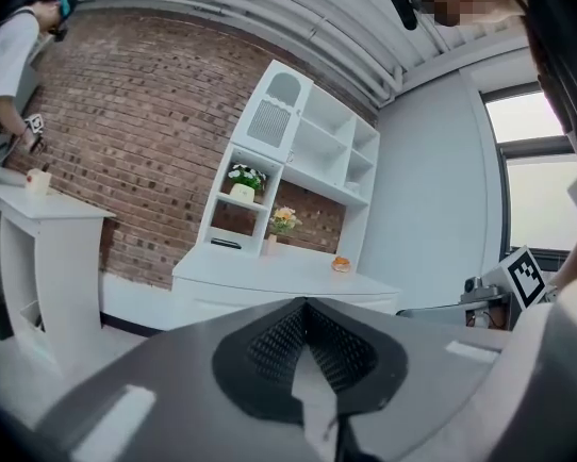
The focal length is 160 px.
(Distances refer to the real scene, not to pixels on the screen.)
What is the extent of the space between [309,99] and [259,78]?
478mm

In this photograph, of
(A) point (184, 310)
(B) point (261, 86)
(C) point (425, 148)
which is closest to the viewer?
(A) point (184, 310)

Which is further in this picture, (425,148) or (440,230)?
(425,148)

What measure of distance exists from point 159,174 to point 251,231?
70.2 cm

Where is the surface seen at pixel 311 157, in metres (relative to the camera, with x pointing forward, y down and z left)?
(1.131, -0.562, -0.167)

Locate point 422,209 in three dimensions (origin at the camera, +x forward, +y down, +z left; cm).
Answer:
(98.4, -15.5, -102.1)

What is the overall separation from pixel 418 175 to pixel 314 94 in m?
1.055

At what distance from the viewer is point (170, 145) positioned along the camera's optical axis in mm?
828

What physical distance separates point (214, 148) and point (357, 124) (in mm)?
1083

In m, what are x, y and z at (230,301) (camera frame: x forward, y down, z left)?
(0.416, 0.193, 0.160)

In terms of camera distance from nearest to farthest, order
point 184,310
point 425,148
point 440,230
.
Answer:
point 184,310, point 440,230, point 425,148

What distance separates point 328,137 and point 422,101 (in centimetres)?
129.7

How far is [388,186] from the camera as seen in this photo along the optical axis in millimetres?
1306

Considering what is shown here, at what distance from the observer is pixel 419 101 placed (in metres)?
1.032

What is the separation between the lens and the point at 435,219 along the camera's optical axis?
0.876 meters

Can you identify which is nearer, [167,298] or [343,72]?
[167,298]

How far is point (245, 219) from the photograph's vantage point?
1065mm

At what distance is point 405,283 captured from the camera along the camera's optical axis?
3.280ft

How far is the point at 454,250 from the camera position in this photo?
2.400 ft

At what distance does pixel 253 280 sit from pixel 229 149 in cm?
60.6

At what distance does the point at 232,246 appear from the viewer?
0.811m

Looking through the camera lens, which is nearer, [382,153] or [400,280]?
[400,280]

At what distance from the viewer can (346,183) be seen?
113.9cm
